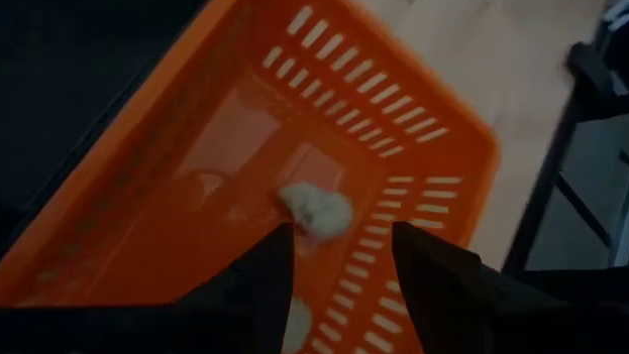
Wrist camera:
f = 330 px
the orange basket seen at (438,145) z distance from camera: 14.2 centimetres
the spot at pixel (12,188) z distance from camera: 11.0 centimetres
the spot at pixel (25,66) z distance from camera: 11.6 centimetres
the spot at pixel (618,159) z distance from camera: 193.3 centimetres
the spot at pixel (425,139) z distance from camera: 14.4 centimetres
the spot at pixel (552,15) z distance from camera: 25.6 centimetres
